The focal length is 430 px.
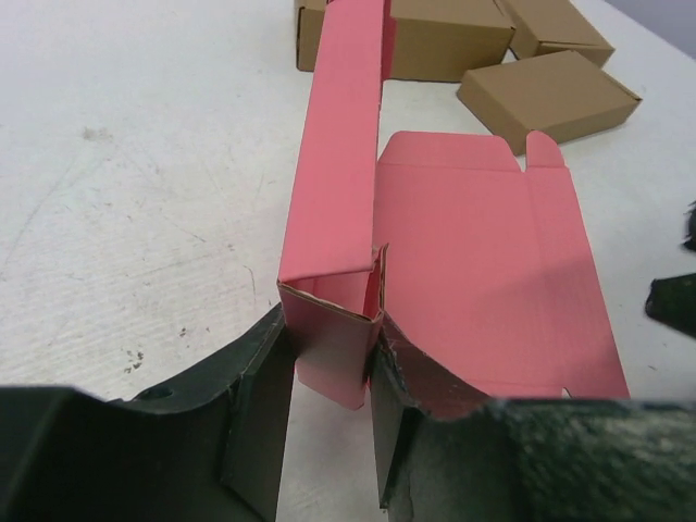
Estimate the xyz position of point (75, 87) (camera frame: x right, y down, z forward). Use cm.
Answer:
(-20.3, -13.4, 31.7)

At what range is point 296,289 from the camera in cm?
10.1

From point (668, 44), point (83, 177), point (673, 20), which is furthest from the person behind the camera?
point (673, 20)

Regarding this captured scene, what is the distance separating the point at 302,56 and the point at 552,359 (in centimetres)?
30.5

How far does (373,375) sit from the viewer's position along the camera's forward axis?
0.280 feet

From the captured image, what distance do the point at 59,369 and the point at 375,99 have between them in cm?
19.1

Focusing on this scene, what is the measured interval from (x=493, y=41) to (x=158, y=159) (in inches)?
11.34

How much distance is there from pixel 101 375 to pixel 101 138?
0.568ft

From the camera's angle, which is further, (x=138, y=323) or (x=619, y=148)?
(x=619, y=148)

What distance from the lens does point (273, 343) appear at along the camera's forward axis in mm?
107

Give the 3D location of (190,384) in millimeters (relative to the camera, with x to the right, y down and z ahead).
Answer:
(-28, 21, 76)

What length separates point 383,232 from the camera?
8.32 inches

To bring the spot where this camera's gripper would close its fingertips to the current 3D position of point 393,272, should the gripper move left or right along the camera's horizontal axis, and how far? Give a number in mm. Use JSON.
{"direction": "right", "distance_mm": 27}

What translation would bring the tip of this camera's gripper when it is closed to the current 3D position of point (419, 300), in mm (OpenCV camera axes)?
(38, -2, 42)

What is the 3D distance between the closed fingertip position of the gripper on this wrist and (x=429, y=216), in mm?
91

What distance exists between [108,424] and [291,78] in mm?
369

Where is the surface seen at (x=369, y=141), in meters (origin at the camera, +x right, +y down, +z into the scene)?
(0.006, -0.033, 0.113)

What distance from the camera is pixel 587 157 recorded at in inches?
13.81

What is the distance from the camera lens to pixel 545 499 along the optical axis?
33 mm

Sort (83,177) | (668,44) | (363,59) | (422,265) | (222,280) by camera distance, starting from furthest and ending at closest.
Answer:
1. (668,44)
2. (83,177)
3. (222,280)
4. (422,265)
5. (363,59)

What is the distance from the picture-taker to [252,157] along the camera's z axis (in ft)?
0.98

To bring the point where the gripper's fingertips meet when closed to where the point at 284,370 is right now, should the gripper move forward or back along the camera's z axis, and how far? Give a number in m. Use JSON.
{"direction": "back", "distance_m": 0.062}

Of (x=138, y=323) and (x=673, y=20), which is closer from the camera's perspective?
(x=138, y=323)

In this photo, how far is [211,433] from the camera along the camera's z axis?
0.128 ft

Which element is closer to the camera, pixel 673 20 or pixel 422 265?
pixel 422 265

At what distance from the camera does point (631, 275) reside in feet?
0.93

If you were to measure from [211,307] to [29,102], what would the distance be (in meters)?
0.22
